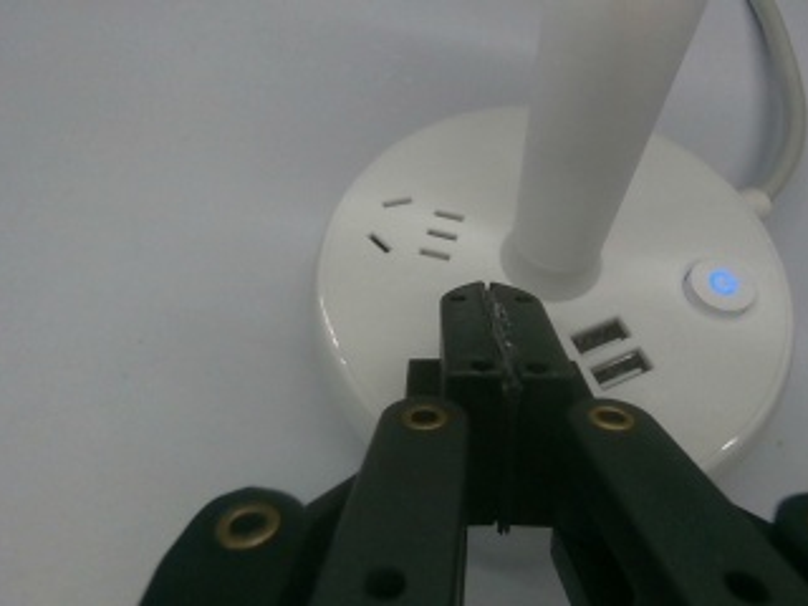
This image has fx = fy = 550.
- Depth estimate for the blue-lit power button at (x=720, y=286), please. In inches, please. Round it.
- It's about 5in away.
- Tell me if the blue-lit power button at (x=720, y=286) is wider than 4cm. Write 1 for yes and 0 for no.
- 0
